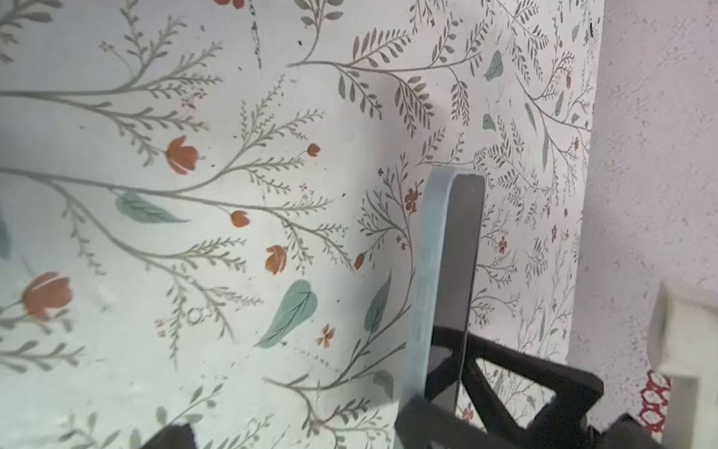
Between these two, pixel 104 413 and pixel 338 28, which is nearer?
pixel 104 413

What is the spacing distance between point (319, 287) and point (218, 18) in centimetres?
11.5

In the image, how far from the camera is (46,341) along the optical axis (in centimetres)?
13.8

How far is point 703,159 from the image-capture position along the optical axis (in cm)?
50.1

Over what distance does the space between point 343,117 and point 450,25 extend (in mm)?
111

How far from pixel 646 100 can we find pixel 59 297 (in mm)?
638

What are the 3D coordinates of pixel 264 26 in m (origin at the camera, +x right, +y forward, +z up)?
(-0.036, 0.174, 0.073)

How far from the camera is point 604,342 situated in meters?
0.578

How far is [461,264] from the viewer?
20.2 cm

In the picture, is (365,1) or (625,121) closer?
(365,1)

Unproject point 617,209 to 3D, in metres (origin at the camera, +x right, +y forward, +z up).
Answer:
(0.349, 0.567, 0.019)

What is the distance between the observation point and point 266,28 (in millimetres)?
175

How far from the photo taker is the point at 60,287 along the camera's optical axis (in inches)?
5.46

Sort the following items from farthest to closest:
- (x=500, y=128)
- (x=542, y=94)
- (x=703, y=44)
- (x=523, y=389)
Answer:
(x=703, y=44) > (x=523, y=389) > (x=542, y=94) > (x=500, y=128)

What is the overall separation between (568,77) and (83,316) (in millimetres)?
455

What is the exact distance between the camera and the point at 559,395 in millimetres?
232

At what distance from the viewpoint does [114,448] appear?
6.15 inches

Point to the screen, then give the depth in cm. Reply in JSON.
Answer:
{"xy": [460, 268], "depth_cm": 20.3}
